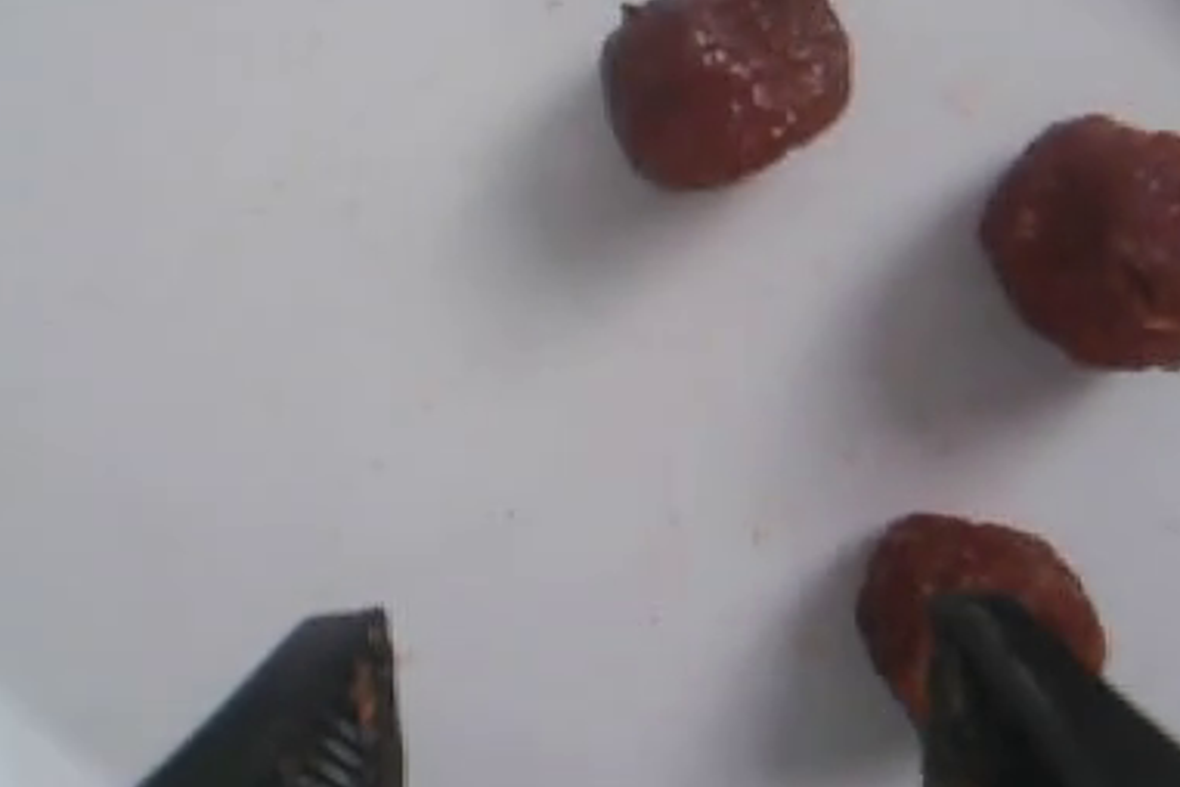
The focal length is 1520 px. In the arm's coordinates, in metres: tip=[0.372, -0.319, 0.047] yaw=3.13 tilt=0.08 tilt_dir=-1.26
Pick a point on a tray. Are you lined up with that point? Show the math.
Tray: at (159, 271)
Going straight down, the gripper lands at: (659, 431)
Gap right in the image ≈ -0.058 m
Gap up in the image ≈ 0.018 m
Image right, in the arm's axes = (cos(yaw), sin(yaw)) = (cos(3.13), sin(3.13)) = (-1.000, 0.012)
Image up, in the arm's axes = (-sin(yaw), cos(yaw)) = (-0.012, -1.000)
Move = gap right × image right + gap up × image up = -0.058 × (-1.000, 0.012) + 0.018 × (-0.012, -1.000) = (0.058, -0.019) m
New position = tip + move = (0.372, -0.319) + (0.058, -0.019) = (0.430, -0.338) m
Length of the move = √(0.058² + (-0.019)²) = 0.061 m
Lined up (within 0.02 m)? 0.061 ≥ 0.02, so no
